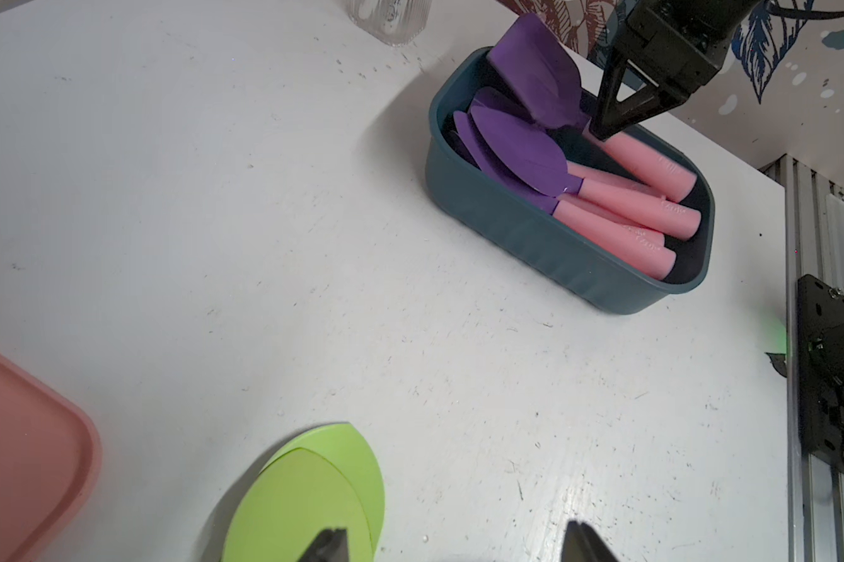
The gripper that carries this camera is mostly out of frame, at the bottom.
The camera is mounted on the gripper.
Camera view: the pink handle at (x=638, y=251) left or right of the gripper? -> The answer is right.
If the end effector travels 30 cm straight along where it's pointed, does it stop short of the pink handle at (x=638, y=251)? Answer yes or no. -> No
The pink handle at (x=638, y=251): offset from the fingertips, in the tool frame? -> It's 14.3 cm right, 3.0 cm down and 25.2 cm forward.
